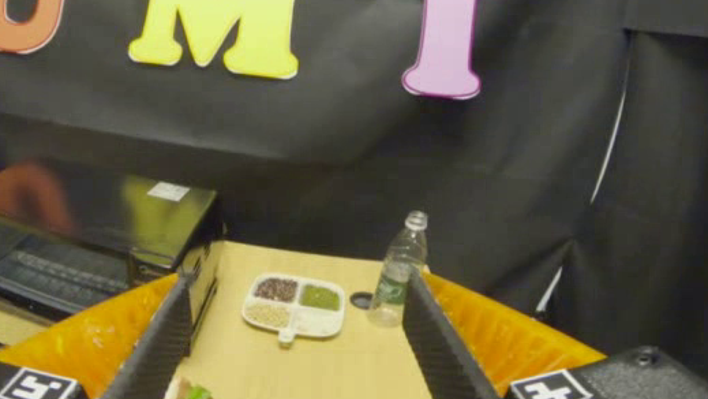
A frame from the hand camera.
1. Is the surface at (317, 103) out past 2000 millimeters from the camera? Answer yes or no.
No.
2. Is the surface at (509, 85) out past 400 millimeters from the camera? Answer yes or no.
Yes.
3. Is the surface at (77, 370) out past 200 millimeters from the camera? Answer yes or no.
No.
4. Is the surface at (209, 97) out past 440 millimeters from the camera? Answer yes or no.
Yes.
